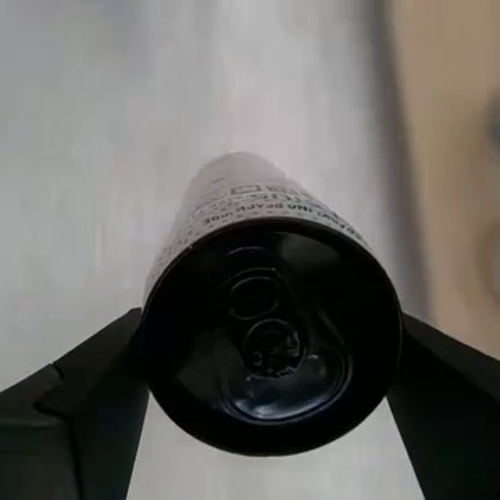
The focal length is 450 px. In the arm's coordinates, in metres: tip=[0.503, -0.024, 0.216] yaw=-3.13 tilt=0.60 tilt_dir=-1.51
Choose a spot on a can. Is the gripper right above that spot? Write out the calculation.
Can: pixel (270, 331)
Where the gripper would land: (265, 329)
Error right in the picture ≈ 0.000 m
Error up in the picture ≈ -0.002 m
Picture right, in the arm's axes = (cos(yaw), sin(yaw)) = (cos(-3.13), sin(-3.13)) = (-1.000, -0.012)
Picture up, in the arm's axes = (-sin(yaw), cos(yaw)) = (0.012, -1.000)
Move = error right × picture right + error up × picture up = 0.000 × (-1.000, -0.012) + (-0.002) × (0.012, -1.000) = (0.000, 0.002) m
Target = tip + move = (0.503, -0.024) + (0.000, 0.002) = (0.503, -0.022) m
Length of the move = √(0.000² + 0.002²) = 0.002 m
Lined up (within 0.02 m)? 0.002 < 0.02, so yes
